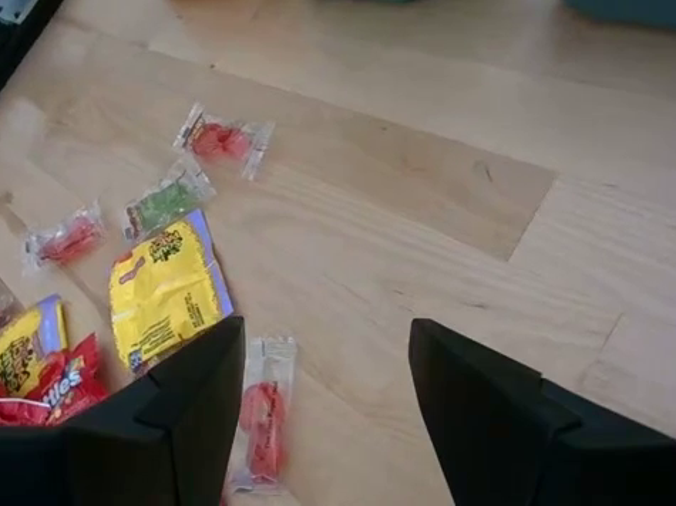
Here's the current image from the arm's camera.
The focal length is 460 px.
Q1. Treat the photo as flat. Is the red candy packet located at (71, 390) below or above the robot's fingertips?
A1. below

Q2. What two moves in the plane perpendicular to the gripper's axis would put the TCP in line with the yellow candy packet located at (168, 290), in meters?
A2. left 0.081 m; down 0.062 m

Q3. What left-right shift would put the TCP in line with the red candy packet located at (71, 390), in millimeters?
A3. left 142 mm

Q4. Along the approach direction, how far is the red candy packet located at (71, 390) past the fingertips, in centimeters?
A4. 13.8 cm

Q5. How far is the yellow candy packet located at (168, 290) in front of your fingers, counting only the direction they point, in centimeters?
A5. 15.5 cm

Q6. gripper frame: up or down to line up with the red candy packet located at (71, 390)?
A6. down

